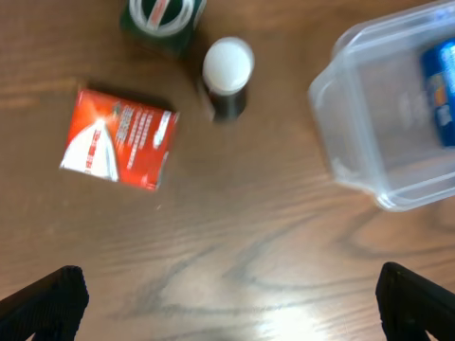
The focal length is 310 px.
Which is it in the photo: is the white cap at 228,58 to the left or to the right of the small green box at 159,20?

right

For grasp planning: is the width of the white cap at 228,58 less than 2 centimeters?

No

